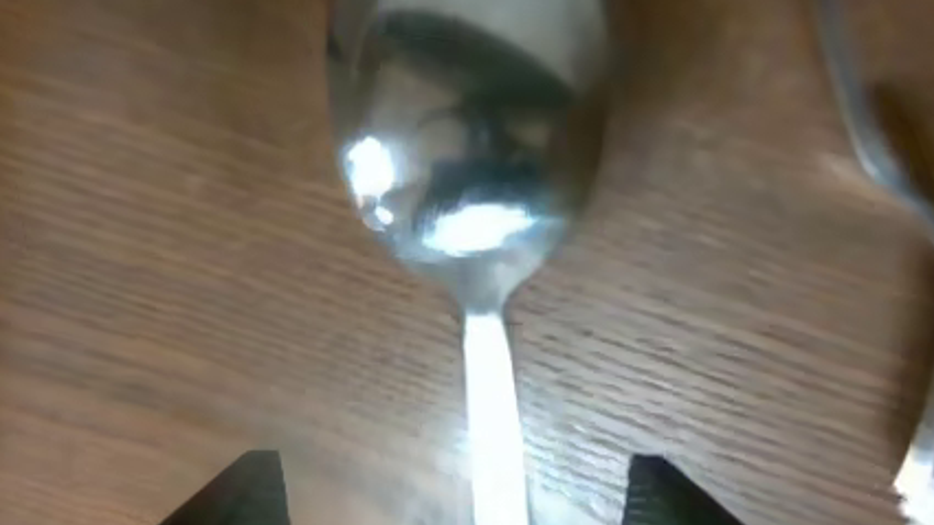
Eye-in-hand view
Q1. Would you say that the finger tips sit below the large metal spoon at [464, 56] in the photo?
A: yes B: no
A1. A

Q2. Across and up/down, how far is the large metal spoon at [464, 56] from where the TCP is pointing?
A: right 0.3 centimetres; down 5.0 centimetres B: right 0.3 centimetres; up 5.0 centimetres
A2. B

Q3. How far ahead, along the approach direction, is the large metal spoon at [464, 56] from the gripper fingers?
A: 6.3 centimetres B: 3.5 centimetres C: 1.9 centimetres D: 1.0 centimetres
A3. B

